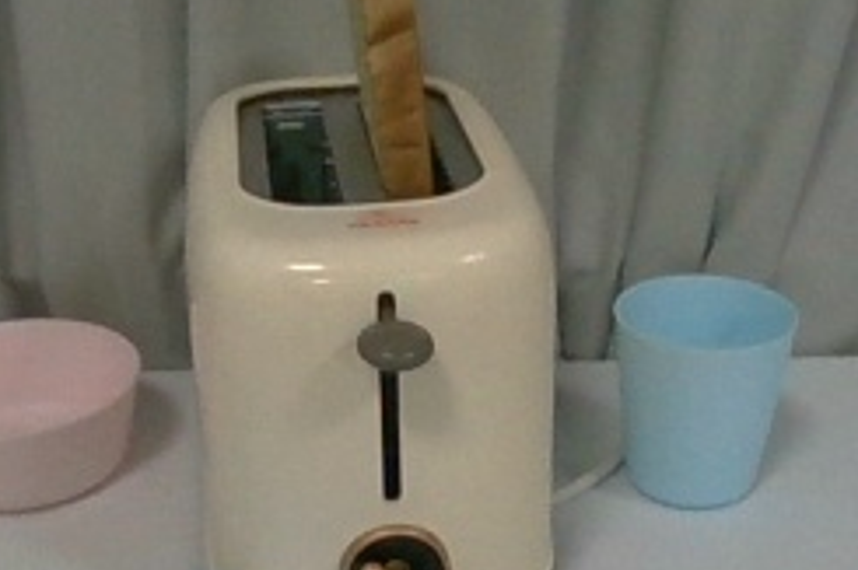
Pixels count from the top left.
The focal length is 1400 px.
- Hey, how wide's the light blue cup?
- 65 millimeters
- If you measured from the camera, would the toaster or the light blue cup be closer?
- the toaster
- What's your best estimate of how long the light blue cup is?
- 104 millimeters
